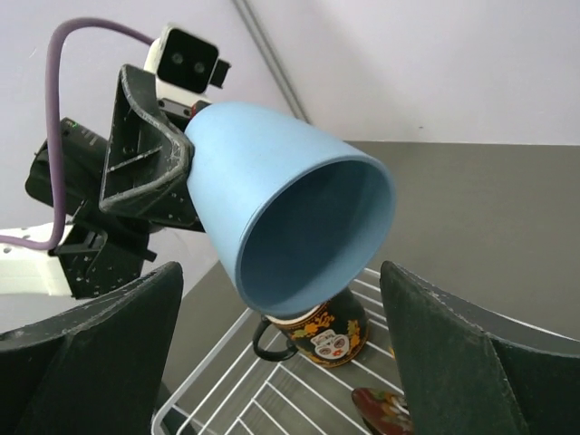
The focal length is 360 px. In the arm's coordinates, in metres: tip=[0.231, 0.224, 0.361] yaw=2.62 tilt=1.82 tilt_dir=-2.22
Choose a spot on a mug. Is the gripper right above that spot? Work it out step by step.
Mug: at (329, 333)
Going straight down, the gripper lands at: (280, 268)
Gap right in the picture ≈ -0.064 m (as if seen from straight overhead; perspective puts the point's pixel right of the landing spot)
Gap up in the picture ≈ 0.162 m (as if seen from straight overhead; perspective puts the point's pixel below the landing spot)
Picture right, in the arm's axes = (cos(yaw), sin(yaw)) = (cos(2.62), sin(2.62)) = (-0.867, 0.498)
Picture up, in the arm's axes = (-sin(yaw), cos(yaw)) = (-0.498, -0.867)
Move = gap right * picture right + gap up * picture up = -0.064 * (-0.867, 0.498) + 0.162 * (-0.498, -0.867) = (-0.025, -0.172) m
New position = tip + move = (0.231, 0.224) + (-0.025, -0.172) = (0.206, 0.052) m
Distance to move = sqrt((-0.025)^2 + (-0.172)^2) = 0.174 m
Lined up (within 0.02 m)? 0.174 >= 0.02, so no
